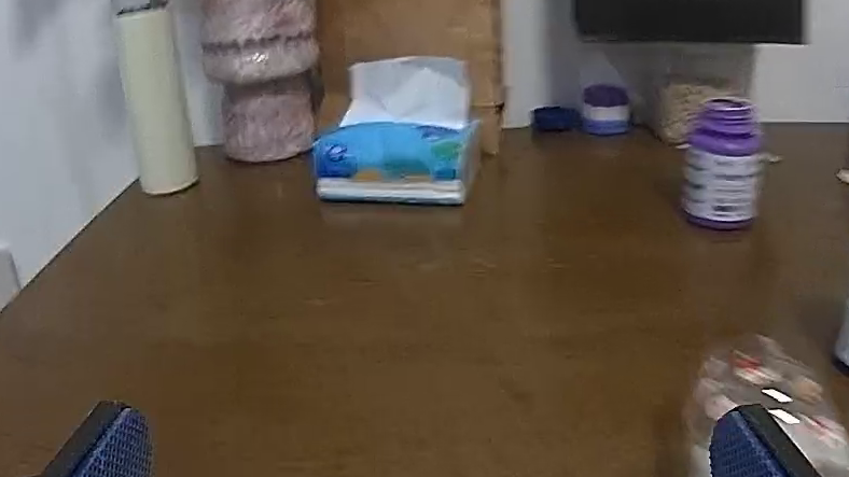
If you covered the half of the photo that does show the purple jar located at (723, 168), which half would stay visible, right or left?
left
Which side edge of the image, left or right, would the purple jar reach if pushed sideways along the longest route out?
left
